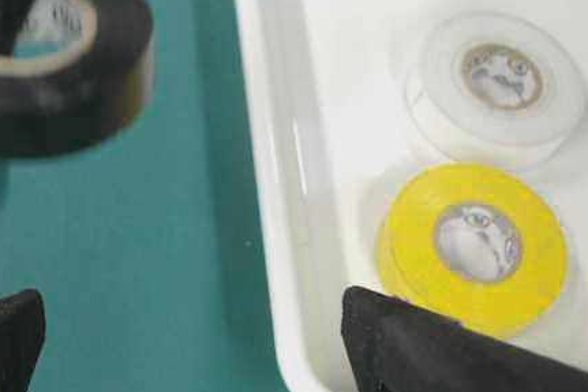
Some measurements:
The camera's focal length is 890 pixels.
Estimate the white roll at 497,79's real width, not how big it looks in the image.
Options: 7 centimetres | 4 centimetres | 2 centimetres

7 centimetres

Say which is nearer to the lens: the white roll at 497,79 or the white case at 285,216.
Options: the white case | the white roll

the white case

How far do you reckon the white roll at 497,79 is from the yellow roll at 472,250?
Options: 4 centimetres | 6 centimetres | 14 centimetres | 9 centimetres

9 centimetres

